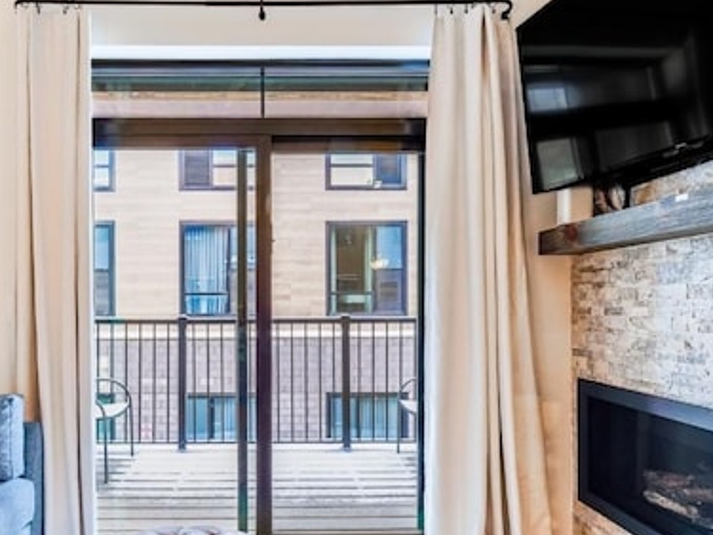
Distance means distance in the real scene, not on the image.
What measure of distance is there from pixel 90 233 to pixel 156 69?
0.87 m

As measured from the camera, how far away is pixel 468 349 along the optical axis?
100.0 inches

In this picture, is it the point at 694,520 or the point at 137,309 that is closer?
the point at 694,520

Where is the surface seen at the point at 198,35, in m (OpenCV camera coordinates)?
(-0.69, -1.00, 2.58)

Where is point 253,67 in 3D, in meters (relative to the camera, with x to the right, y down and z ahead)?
(-0.48, -0.91, 2.78)

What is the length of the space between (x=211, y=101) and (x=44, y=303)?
118 centimetres

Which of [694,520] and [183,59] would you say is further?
[183,59]

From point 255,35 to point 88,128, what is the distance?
83 cm

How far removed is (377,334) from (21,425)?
1701 millimetres

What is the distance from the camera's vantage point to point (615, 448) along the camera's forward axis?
2505 mm

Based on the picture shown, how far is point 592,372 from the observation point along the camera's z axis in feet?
8.52

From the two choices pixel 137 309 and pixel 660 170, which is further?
pixel 137 309

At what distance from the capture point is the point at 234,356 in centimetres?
273

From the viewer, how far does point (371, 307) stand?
2943 millimetres

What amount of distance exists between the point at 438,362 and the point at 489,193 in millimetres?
713

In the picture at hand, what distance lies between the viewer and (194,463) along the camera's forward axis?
301cm

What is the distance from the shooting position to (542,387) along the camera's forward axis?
2.70 m

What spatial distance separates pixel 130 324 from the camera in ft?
9.62

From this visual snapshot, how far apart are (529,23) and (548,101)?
30cm

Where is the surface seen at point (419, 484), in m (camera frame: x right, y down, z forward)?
(0.29, 1.04, 2.88)

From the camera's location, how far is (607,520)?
8.03 feet
